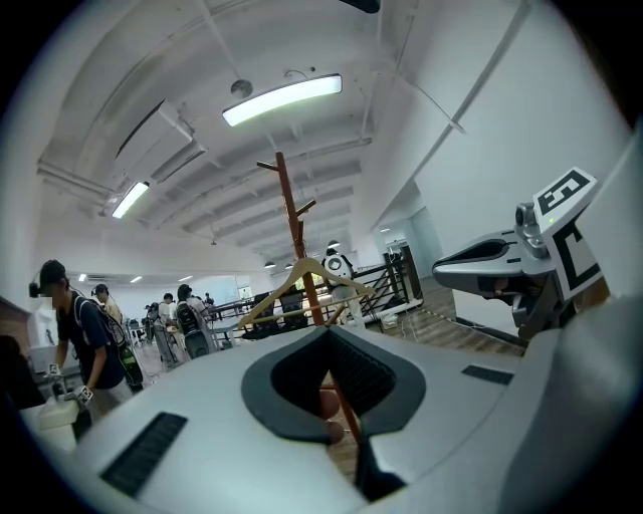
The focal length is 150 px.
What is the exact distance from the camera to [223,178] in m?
2.32

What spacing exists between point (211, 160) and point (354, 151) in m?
2.81

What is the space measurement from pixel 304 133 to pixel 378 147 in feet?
4.45

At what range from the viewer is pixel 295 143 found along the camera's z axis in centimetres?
219.1

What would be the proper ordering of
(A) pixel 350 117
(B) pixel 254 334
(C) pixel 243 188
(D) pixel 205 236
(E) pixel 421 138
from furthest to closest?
(D) pixel 205 236 → (C) pixel 243 188 → (B) pixel 254 334 → (A) pixel 350 117 → (E) pixel 421 138

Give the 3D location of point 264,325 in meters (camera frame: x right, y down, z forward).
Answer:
(-1.101, 1.332, 2.607)

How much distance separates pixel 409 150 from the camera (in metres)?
1.63

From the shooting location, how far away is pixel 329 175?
11.612 feet

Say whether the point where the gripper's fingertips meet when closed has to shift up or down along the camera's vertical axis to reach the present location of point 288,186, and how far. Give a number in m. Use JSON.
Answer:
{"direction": "up", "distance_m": 0.307}

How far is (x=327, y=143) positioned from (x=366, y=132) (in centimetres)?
74.1

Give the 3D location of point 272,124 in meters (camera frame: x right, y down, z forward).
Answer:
(-0.732, -1.900, 1.741)

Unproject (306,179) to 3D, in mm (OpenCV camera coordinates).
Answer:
(-399, -1876, 3483)

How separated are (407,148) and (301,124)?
1.58 metres

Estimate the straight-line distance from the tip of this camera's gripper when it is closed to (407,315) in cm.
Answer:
308.9

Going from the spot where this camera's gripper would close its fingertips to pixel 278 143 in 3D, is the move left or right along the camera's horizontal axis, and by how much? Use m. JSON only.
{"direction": "left", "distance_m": 0.732}

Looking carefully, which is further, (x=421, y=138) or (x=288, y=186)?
(x=421, y=138)

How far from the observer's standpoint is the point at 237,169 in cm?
228.3

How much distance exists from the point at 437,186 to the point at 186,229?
5.38 meters

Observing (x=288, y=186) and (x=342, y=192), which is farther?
(x=342, y=192)

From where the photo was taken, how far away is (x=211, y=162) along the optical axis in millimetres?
1907

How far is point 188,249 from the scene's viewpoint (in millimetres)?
3498

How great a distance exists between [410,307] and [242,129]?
4.22 metres

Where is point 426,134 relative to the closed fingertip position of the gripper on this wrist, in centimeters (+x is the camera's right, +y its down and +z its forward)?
(112.8, -139.2, 109.6)

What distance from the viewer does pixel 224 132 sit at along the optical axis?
152.4 cm

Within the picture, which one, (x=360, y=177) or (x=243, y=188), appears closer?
(x=243, y=188)

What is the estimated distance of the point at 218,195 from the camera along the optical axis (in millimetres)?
2559

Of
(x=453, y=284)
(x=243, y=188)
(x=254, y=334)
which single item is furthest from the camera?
(x=243, y=188)
